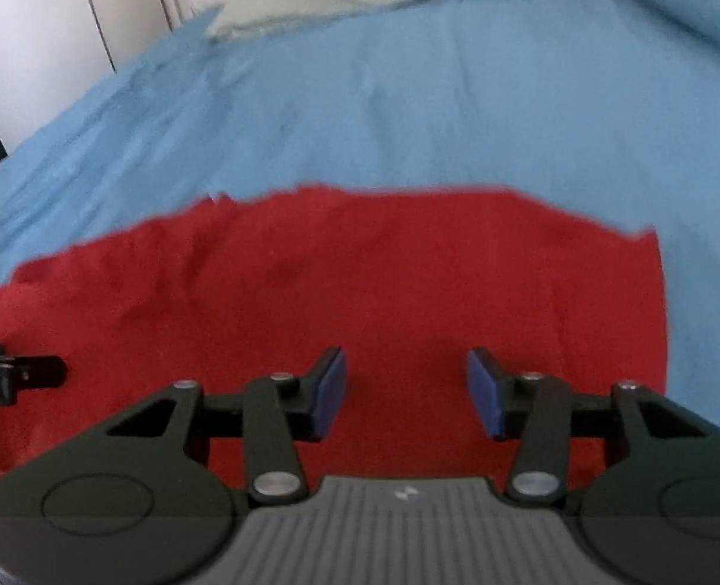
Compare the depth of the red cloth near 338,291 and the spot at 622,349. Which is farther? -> The red cloth near 338,291
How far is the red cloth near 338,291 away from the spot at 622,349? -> 127mm
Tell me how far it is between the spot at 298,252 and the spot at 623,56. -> 452mm
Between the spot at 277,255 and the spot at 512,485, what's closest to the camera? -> The spot at 512,485
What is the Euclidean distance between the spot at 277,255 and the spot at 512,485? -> 188mm
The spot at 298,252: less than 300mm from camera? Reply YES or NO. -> YES
